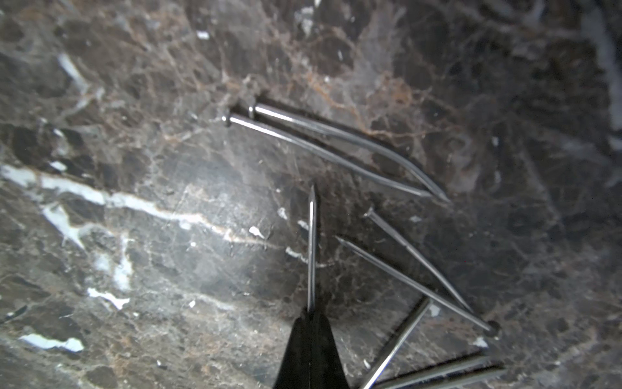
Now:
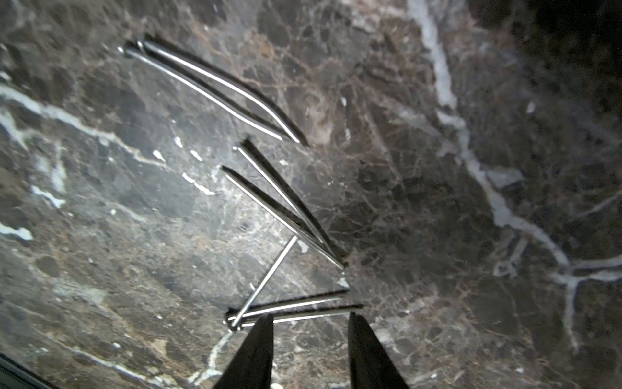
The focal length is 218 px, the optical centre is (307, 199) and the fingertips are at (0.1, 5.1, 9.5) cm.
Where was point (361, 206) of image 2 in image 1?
[508, 255]
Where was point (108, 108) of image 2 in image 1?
[193, 186]
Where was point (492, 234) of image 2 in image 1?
out of view
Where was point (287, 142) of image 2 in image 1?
[423, 196]
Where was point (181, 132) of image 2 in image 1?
[287, 201]
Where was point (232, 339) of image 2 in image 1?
out of view
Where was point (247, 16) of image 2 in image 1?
[380, 60]
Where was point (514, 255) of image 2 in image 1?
out of view
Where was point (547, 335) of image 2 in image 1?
out of view
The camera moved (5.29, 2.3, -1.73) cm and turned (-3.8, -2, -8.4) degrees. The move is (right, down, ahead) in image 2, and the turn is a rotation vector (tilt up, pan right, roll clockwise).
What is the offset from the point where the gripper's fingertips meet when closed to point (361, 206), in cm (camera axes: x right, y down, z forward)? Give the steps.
Same point in image 1: (508, 255)
Lens distortion: small
Without the rotation = (508, 255) rotated by (3.8, 2, 8.4) degrees = (509, 271)
Shift in x = 509 − 361 = 148 px
Pixels from centre = 509 − 307 = 202 px
Depth = (focal length × move right − pixels from centre × move ahead) / shift = (218 × 5.29 − 202 × (-1.73)) / 148 = (1153.22 − (-349.46)) / 148 = 1502.68 / 148 = 10.2 cm
Right of the camera = (x − centre x) × depth / focal length = (361 − 307) × 10.2 / 218 = 2.5 cm
Down from the camera = (y − centre y) × depth / focal length = (206 − 199) × 10.2 / 218 = 0.3 cm
From the fingertips = (right, down, depth) − fingertips = (2.5, 0.3, 10.2) − (0.1, 5.1, 9.5) = (2.4, -4.8, 0.7) cm
Is that point where the fingertips would close? no
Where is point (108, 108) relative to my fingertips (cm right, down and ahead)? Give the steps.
Same point in image 1: (193, 186)
Lens distortion: small
Without the rotation = (193, 186) rotated by (3.8, 2, 8.4) degrees = (206, 156)
Shift in x = 206 − 108 = 98 px
Pixels from centre = 206 − 307 = -101 px
Depth = (focal length × move right − pixels from centre × move ahead) / shift = (218 × 5.29 − (-101) × (-1.73)) / 98 = (1153.22 − 174.73) / 98 = 978.49 / 98 = 10.0 cm
Right of the camera ≈ -9.2 cm
Down from the camera ≈ -3.9 cm
From the fingertips = (right, down, depth) − fingertips = (-9.2, -3.9, 10.0) − (0.1, 5.1, 9.5) = (-9.3, -9.0, 0.5) cm
Is that point where the fingertips would close? no
